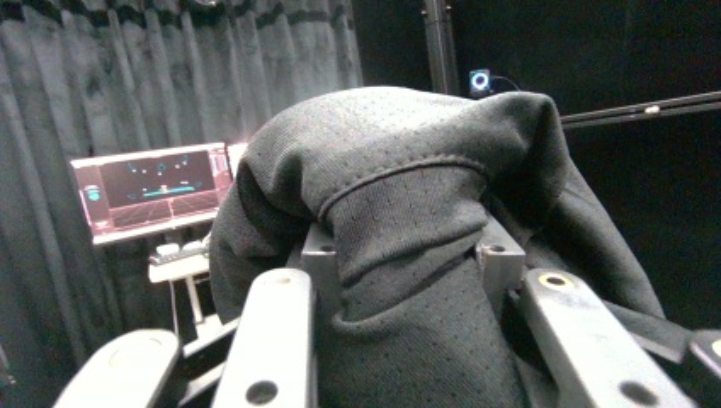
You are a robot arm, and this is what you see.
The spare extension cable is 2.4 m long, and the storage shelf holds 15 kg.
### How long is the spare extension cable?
2.4 m

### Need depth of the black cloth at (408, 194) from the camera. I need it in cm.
8.0 cm

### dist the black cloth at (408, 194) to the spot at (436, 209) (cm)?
0.7 cm

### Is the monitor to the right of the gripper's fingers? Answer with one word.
No

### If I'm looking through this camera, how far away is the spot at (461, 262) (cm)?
7.8 cm

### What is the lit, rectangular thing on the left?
A computer monitor

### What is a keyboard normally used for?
It is used for typing text and commands into a computer.

